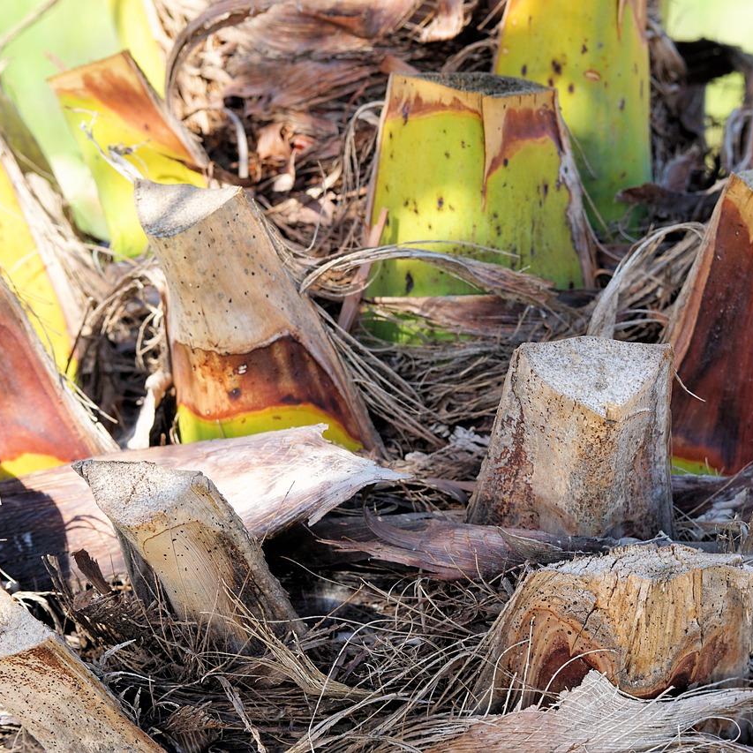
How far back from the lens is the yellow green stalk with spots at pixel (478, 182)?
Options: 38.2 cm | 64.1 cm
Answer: 64.1 cm
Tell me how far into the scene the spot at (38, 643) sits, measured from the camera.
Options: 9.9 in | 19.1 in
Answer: 19.1 in
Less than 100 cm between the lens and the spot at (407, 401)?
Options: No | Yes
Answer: Yes
